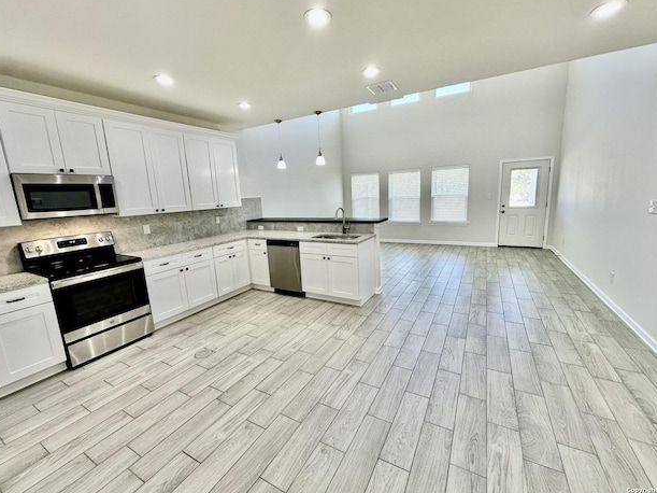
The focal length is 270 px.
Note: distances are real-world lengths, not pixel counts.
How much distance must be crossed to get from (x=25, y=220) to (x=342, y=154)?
6.92 meters

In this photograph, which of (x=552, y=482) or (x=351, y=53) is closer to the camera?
(x=552, y=482)

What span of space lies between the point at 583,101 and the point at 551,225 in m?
2.69

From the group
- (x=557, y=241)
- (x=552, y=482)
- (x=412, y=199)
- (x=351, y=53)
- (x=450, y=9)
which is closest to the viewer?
(x=552, y=482)

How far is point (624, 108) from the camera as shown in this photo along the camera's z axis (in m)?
3.08

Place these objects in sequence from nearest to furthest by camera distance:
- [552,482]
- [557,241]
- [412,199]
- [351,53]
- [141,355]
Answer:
[552,482] → [351,53] → [141,355] → [557,241] → [412,199]

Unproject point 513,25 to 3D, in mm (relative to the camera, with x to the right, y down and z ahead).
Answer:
(1370, -1635, 1967)

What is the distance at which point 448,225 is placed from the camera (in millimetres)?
7066

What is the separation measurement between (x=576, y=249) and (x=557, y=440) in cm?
422

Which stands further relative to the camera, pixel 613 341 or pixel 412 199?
pixel 412 199

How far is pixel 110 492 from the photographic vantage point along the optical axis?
1.49 metres

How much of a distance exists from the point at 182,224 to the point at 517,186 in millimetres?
7061

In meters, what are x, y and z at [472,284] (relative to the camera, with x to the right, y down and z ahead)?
(2.27, 0.60, 4.25)

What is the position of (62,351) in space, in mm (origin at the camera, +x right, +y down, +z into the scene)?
(-2373, 936, 2496)

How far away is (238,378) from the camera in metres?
2.37

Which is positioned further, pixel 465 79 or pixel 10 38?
pixel 465 79

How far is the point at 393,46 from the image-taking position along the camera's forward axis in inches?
87.5

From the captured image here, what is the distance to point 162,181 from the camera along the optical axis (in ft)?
11.3

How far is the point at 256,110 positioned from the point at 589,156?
503cm

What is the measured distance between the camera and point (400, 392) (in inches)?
82.7

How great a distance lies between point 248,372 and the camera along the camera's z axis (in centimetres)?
243

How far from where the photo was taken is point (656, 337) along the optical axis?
2.38 metres

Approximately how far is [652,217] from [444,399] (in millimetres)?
2660
